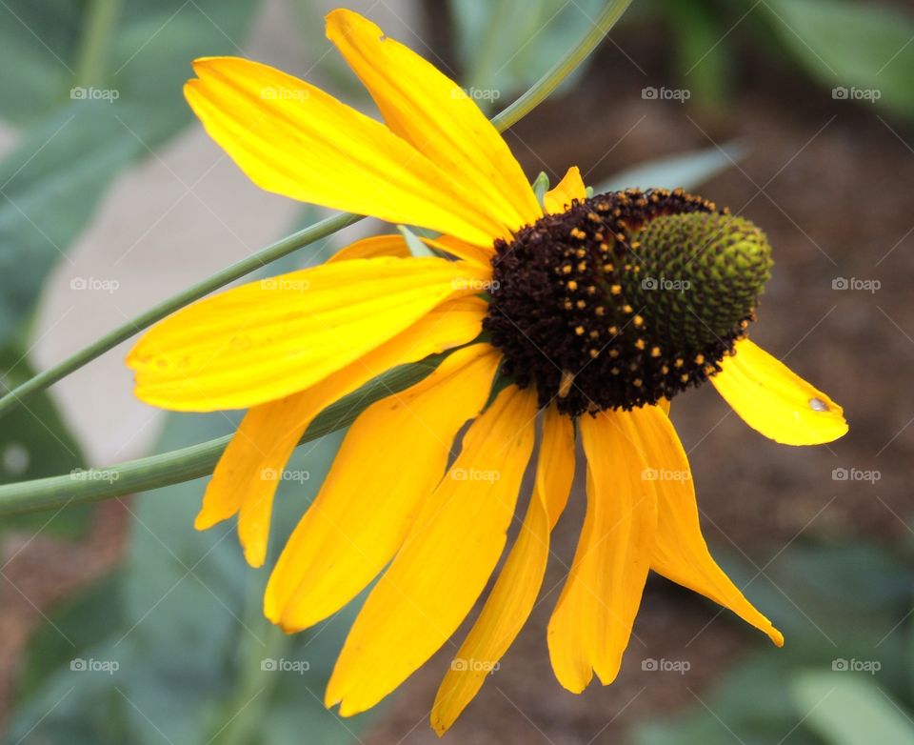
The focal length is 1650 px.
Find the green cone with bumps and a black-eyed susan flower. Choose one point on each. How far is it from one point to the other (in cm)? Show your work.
Green cone with bumps: at (697, 275), depth: about 18.3 cm
Black-eyed susan flower: at (506, 371), depth: about 19.5 cm
Difference across the image: about 2.3 cm
Depth difference = 19.5 - 18.3 = 1.2 cm
Straight-line distance = sqrt(difference across the image^2 + depth difference^2) = sqrt(2.3^2 + 1.2^2) = 2.6 cm
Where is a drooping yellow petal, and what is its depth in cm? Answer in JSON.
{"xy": [287, 332], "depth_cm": 16.7}
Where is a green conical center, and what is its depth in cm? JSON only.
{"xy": [624, 298], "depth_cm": 19.1}
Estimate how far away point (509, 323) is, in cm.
19.1
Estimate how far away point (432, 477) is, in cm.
18.2
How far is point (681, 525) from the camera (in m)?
0.197
